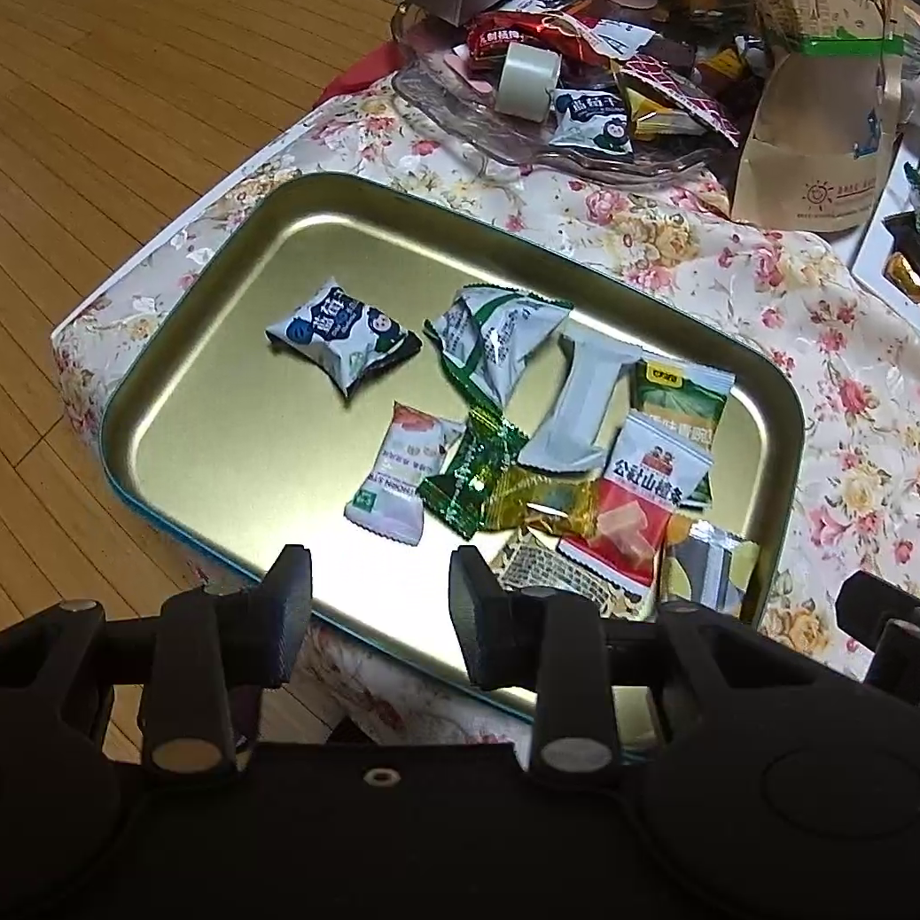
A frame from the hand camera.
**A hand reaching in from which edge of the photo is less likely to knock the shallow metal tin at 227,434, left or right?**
right

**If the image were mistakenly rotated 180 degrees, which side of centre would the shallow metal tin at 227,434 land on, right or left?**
right

